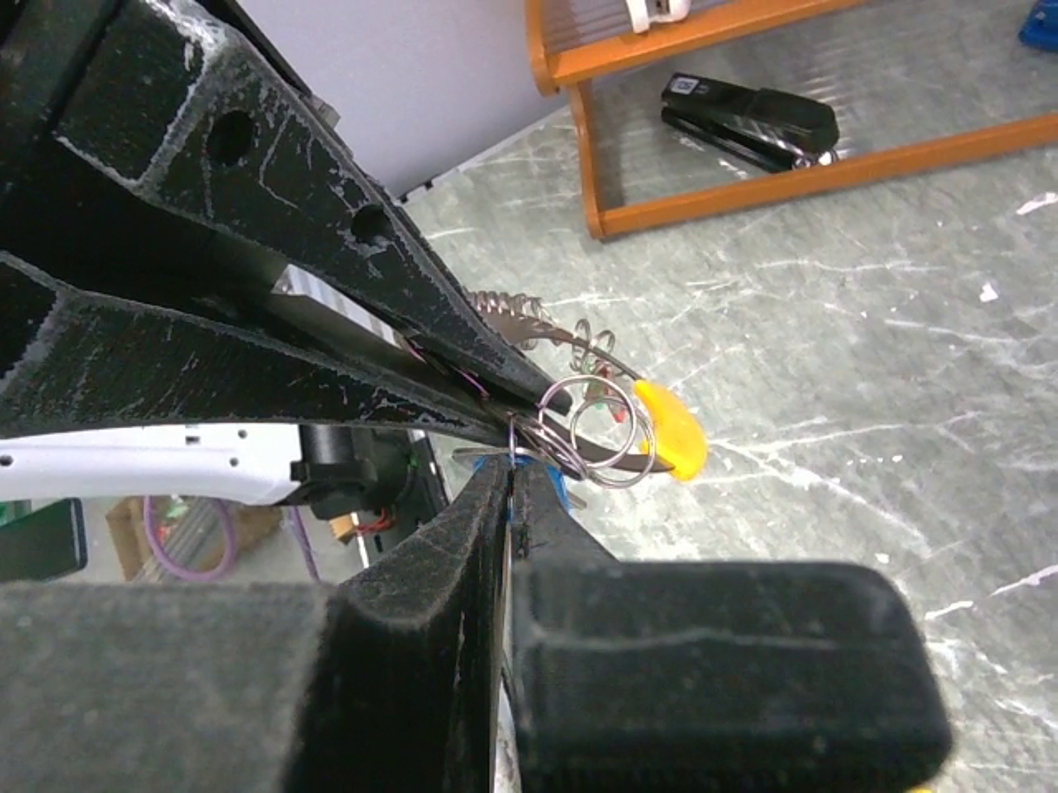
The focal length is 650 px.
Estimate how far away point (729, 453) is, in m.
0.491
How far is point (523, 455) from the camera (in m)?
0.156
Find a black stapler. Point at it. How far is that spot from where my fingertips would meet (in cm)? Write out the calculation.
Where the fingertips would meet: pixel (527, 465), depth ~ 14.9 cm
Black stapler: pixel (752, 121), depth ~ 49.6 cm
Ahead = object depth - fingertip depth = 49.6 - 14.9 = 34.7 cm
Right of the fingertips ~ 16.6 cm
Down from the fingertips ~ -22.5 cm
Distance = sqrt(ahead**2 + right**2 + down**2) = sqrt(34.7**2 + 16.6**2 + (-22.5)**2) = 44.6 cm
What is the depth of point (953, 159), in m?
0.475
